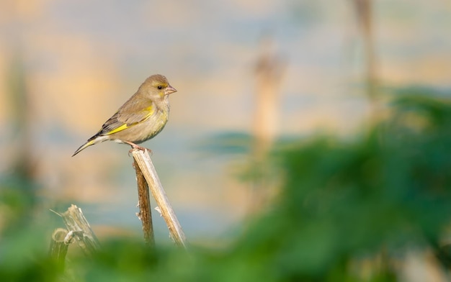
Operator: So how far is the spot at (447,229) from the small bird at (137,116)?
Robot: A string stretched from the spot at (447,229) to the small bird at (137,116) would measure 68.3 cm.
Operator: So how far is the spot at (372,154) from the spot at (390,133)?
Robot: A string stretched from the spot at (372,154) to the spot at (390,133) would measure 1.6 cm.
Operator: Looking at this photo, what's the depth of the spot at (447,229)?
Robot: The spot at (447,229) appears at a camera distance of 58.0 cm.
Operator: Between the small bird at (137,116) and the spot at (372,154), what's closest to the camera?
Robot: When the small bird at (137,116) and the spot at (372,154) are compared by distance to the camera, the closer is the spot at (372,154).
